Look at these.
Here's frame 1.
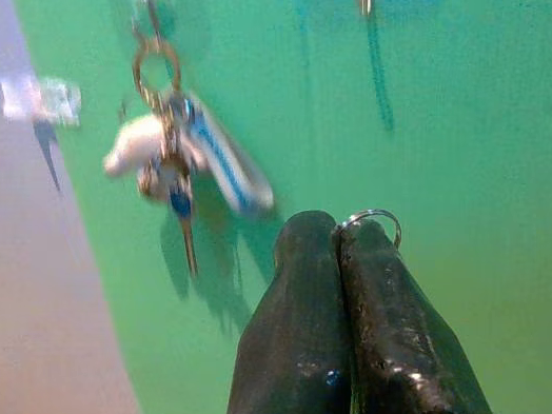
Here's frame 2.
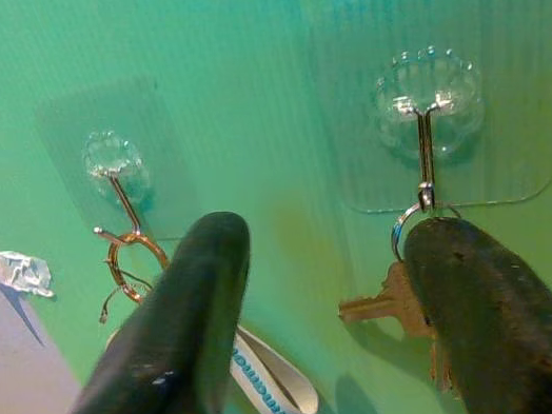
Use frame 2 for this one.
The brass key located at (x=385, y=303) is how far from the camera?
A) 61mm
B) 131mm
B) 131mm
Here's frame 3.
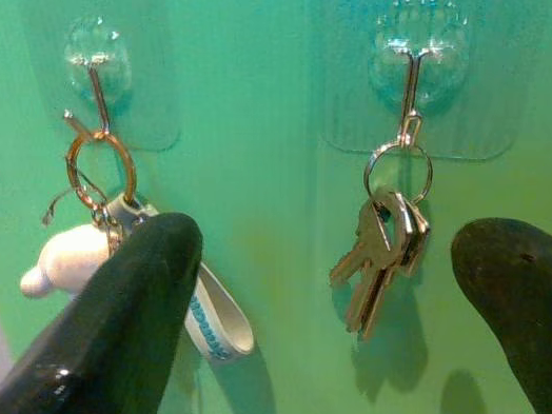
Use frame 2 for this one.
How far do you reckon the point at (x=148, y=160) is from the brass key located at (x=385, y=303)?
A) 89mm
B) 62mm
A) 89mm
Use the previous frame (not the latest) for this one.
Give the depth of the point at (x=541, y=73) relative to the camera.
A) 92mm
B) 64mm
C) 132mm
A) 92mm
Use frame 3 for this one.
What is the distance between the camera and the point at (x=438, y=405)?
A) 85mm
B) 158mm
B) 158mm
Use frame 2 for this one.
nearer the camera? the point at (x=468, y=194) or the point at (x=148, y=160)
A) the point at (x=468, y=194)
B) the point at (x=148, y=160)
A) the point at (x=468, y=194)
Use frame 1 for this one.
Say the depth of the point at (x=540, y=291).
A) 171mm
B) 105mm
A) 171mm
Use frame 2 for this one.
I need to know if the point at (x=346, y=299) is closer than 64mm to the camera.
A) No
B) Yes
A) No
